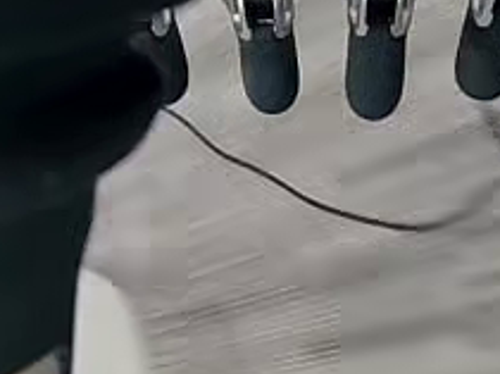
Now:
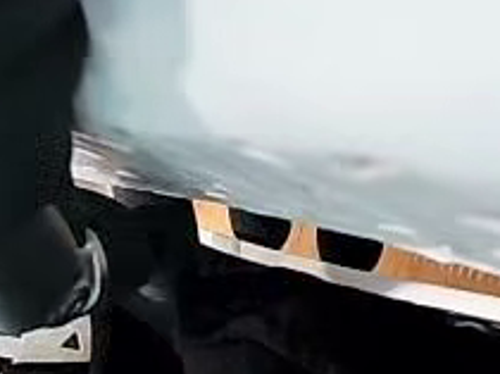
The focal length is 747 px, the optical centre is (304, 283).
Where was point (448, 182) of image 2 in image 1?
out of view
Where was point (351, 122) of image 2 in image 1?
out of view
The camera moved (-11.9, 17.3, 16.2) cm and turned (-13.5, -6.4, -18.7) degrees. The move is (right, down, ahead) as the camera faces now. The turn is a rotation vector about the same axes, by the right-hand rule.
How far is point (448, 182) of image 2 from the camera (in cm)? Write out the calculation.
In image 1: out of view, so can't triangulate
Estimated depth ≈ 5.6 cm
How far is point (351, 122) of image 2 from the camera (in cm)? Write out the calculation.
In image 1: out of view, so can't triangulate
Estimated depth ≈ 5.4 cm
